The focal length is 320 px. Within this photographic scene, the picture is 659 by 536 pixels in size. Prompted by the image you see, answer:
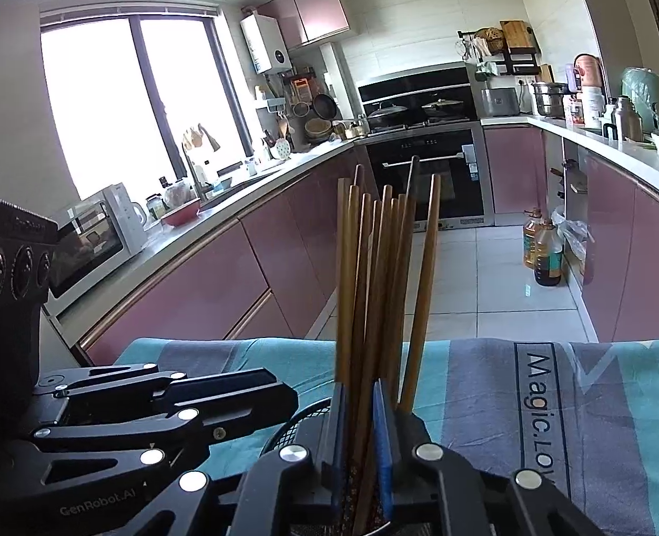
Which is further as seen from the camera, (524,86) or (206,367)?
(524,86)

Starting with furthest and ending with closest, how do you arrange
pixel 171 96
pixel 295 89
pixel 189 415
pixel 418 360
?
pixel 295 89
pixel 171 96
pixel 418 360
pixel 189 415

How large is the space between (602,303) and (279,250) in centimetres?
128.5

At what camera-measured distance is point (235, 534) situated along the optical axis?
43mm

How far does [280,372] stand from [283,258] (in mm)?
1068

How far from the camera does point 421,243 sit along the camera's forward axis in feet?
7.204

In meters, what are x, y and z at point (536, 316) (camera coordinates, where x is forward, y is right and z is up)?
(1.227, 0.928, -0.193)

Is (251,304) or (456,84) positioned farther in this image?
(456,84)

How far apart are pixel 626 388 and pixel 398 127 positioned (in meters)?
2.235

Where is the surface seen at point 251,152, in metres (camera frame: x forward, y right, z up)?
(2.263, -0.584, 0.865)

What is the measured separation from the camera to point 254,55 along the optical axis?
6.652 ft

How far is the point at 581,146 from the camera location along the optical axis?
94.4cm

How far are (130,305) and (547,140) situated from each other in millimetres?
1997

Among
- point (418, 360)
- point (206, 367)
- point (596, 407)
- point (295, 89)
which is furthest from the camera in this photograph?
point (295, 89)

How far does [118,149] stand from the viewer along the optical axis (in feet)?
4.291

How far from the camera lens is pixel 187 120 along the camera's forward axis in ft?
5.740

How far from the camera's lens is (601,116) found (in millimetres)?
944

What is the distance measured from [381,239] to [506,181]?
2190mm

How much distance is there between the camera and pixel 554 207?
153.4 cm

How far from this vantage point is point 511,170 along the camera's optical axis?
1852 millimetres

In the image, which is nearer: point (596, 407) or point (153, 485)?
point (153, 485)

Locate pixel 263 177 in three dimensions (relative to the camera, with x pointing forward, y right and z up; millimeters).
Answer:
(1704, -362, 501)

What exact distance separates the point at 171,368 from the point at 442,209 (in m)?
2.143
